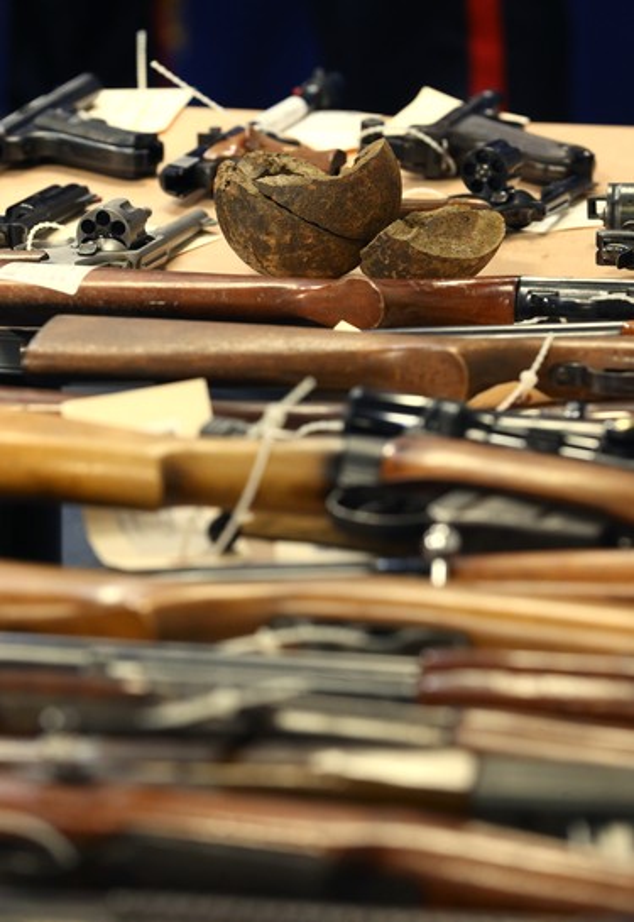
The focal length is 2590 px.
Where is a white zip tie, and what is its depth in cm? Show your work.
Pixel: (261, 459)
Opposite edges: (217, 554), (305, 378)
Size in the image = sqrt((305 - 217)**2 + (554 - 378)**2) = 197 px
True size ~ 10.0 cm
Depth = focal length * true size / size in the image = 2590 * 10.0 / 197 = 131.5 cm
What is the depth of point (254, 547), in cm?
131.2
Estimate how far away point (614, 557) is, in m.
1.245
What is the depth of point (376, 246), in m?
1.747
